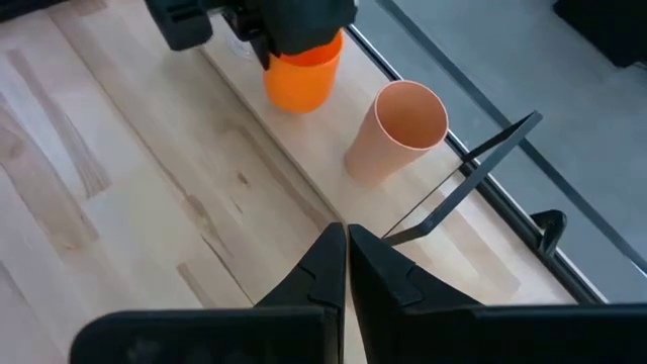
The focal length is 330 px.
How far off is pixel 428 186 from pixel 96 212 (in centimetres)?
41.3

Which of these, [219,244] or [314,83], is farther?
[219,244]

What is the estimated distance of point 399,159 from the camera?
331 mm

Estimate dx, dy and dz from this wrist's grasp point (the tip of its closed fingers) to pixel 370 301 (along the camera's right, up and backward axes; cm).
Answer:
(0.1, -1.1, 2.8)

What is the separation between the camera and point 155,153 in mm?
424

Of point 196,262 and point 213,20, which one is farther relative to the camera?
point 213,20

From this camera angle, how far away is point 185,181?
0.42 m

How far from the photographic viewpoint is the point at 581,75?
1.96 meters

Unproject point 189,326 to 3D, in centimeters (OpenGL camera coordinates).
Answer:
(-1.4, -1.5, -3.4)

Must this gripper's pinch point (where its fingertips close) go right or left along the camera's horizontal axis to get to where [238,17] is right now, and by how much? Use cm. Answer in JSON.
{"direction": "left", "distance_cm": 7.6}

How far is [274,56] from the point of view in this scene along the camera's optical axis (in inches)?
12.44

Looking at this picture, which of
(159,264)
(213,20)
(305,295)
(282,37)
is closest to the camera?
(305,295)

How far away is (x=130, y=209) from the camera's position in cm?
39.4

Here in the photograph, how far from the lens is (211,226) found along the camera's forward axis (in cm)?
40.8

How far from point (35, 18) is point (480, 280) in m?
0.72

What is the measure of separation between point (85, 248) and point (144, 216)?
0.07 metres

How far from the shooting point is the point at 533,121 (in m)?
0.34

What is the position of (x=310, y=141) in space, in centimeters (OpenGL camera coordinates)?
(-1.5, 5.1, -42.8)

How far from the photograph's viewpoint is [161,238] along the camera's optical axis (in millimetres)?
391

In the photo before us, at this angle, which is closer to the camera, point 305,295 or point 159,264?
point 305,295

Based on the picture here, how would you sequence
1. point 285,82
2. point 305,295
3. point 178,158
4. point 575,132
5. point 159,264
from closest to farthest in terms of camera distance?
point 305,295, point 285,82, point 159,264, point 178,158, point 575,132

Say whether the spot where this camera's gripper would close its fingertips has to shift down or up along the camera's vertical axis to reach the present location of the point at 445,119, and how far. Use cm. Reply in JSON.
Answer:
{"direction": "up", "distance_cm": 7.7}

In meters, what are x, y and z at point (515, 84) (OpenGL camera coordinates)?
(1.072, 0.532, -1.817)

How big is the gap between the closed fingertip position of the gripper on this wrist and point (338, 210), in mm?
296

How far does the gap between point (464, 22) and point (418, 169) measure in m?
1.86

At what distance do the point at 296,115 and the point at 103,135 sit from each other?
24.8 centimetres

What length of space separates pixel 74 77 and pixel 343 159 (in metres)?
0.37
